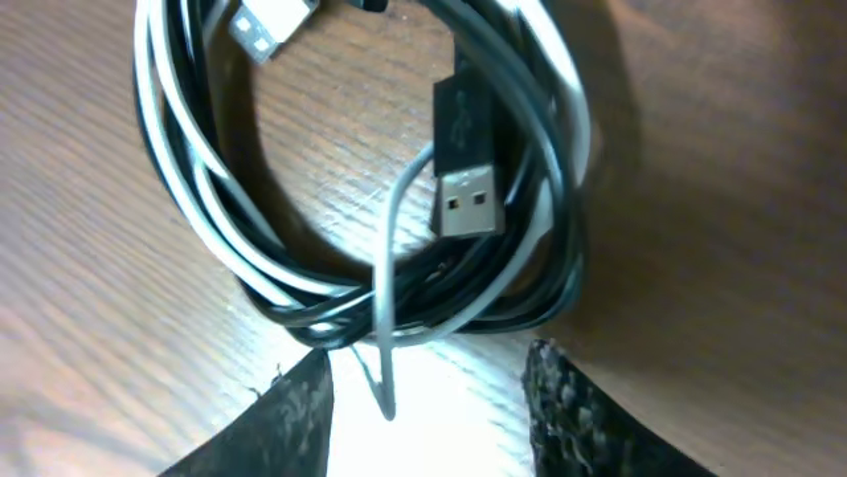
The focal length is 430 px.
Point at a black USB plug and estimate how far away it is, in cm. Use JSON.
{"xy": [469, 216], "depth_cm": 8.8}
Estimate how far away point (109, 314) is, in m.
0.150
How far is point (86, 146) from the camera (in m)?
0.142
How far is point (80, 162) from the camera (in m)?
0.143
